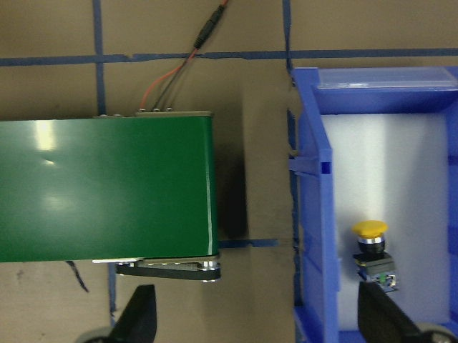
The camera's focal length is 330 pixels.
So is the yellow-capped button at (368, 229) left of the fingers, or right of them?
Right

